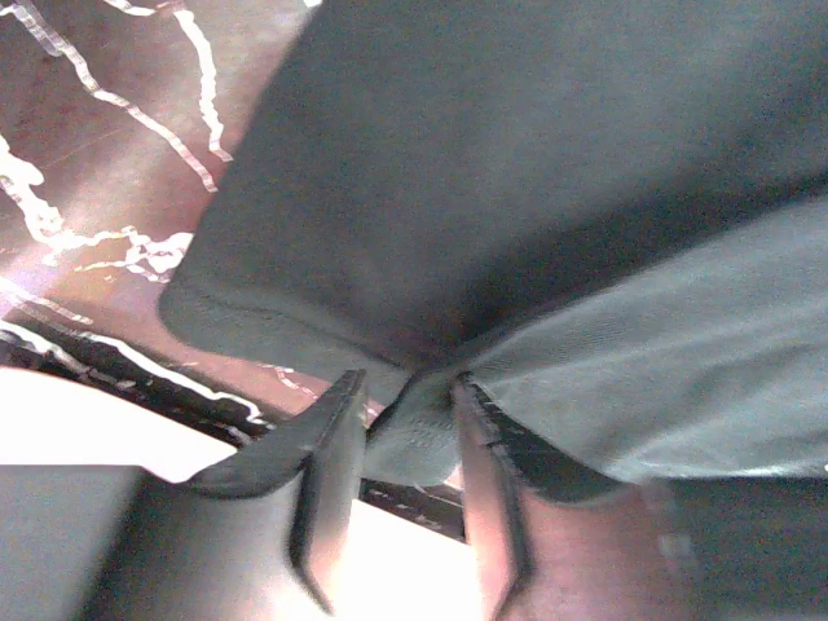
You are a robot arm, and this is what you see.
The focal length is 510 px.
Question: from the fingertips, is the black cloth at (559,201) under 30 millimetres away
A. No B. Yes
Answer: A.

